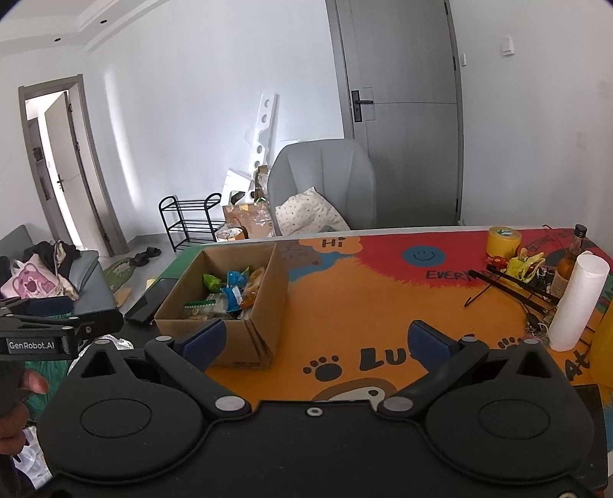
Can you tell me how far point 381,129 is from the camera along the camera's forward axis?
1.89 meters

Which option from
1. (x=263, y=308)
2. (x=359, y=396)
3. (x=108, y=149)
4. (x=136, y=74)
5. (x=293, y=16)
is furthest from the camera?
(x=108, y=149)

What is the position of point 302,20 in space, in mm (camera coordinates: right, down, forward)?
(-90, -1672, 1552)

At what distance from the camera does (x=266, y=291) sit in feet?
1.33

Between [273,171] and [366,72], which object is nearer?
[273,171]

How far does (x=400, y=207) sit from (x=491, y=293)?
5.889 feet

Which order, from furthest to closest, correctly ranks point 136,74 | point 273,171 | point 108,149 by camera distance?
1. point 108,149
2. point 136,74
3. point 273,171

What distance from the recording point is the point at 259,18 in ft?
5.17

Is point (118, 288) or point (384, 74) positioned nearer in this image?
point (384, 74)

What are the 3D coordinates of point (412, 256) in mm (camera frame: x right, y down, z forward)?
(212, 7, 600)

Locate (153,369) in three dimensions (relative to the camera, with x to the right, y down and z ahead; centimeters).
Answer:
(-5.1, 3.6, 7.5)

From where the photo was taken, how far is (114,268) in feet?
7.83

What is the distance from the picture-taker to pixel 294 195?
1262 mm

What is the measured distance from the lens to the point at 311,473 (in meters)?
0.04

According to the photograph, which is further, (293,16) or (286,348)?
(293,16)

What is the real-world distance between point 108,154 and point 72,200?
2.742ft

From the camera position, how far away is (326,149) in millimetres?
1230

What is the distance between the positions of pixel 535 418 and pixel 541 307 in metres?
0.46

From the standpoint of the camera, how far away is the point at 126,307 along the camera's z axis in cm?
179.3

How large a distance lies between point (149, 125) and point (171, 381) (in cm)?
280.5

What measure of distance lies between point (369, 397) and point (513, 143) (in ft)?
4.34

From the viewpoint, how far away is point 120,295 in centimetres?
194.2

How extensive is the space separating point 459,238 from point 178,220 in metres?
2.57
